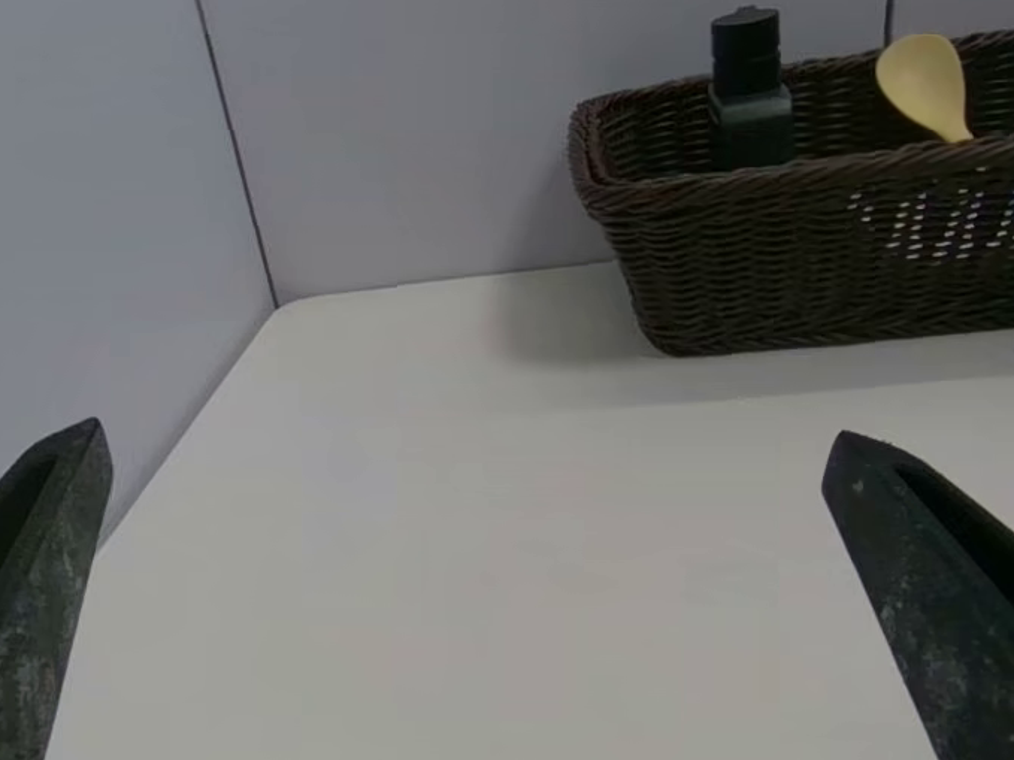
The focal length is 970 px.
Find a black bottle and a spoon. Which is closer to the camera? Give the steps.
Black bottle: at (751, 115), depth ≈ 45.8 cm
Spoon: at (917, 67), depth ≈ 52.8 cm
Comparison: 45.8 < 52.8
Closer: black bottle
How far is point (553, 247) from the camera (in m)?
0.644
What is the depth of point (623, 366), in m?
0.499
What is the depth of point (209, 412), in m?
0.554
